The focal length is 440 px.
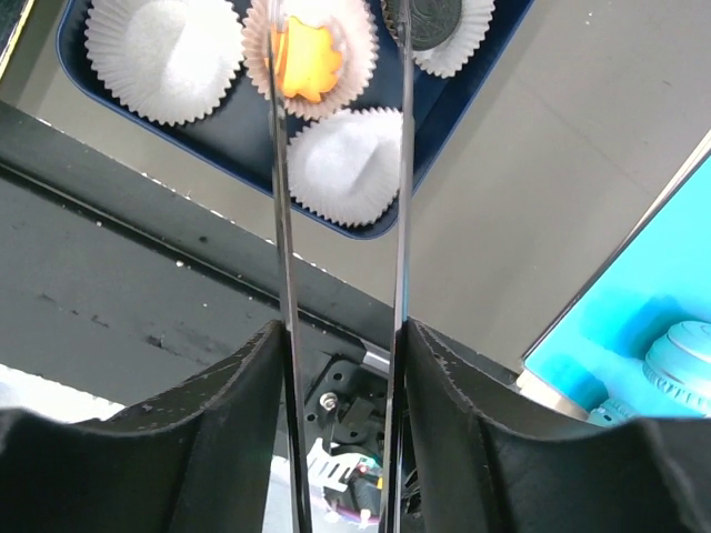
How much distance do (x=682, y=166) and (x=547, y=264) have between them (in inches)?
5.22

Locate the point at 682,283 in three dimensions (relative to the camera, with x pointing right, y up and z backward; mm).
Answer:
(287, -12, -377)

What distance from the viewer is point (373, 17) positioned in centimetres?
26.0

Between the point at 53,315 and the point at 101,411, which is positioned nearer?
the point at 53,315

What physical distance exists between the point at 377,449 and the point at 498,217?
0.692ft

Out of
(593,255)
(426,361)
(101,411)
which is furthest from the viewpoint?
(593,255)

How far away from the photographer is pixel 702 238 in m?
0.364

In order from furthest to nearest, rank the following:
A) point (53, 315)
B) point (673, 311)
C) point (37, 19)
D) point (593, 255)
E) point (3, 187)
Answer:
point (673, 311) > point (593, 255) > point (53, 315) > point (3, 187) > point (37, 19)

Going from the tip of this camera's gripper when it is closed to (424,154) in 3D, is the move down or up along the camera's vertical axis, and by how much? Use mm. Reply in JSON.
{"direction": "up", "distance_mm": 88}

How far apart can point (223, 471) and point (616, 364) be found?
416mm

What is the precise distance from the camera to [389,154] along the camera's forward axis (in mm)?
282

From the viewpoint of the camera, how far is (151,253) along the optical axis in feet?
0.927

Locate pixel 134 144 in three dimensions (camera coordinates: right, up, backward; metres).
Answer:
(-0.132, 0.075, -0.260)

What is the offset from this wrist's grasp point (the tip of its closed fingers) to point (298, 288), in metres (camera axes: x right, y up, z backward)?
(-0.038, 0.007, -0.174)

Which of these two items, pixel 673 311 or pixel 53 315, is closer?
pixel 53 315

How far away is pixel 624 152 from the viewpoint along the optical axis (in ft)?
1.075

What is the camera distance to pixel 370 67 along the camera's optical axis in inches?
9.70

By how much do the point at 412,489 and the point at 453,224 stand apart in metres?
0.189

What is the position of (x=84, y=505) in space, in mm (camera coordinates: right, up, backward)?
(-26, -22, -41)

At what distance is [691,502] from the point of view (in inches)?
1.20

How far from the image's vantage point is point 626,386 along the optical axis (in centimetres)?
40.4

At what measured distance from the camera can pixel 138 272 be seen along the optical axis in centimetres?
28.3

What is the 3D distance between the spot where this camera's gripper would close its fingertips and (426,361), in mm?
47

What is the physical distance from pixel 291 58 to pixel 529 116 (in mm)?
168

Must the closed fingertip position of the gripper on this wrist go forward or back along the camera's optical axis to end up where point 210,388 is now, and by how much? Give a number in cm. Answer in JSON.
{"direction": "back", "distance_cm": 6.2}

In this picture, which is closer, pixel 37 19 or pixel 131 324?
pixel 37 19

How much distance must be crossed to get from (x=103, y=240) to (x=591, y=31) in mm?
350
